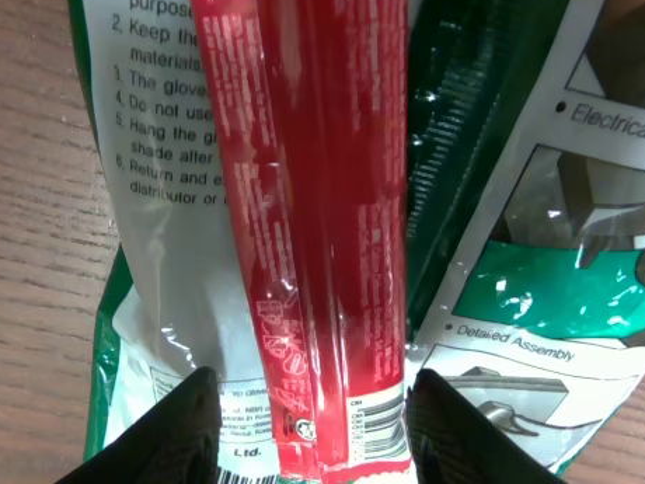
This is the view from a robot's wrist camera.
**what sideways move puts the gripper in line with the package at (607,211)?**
51 millimeters right or so.

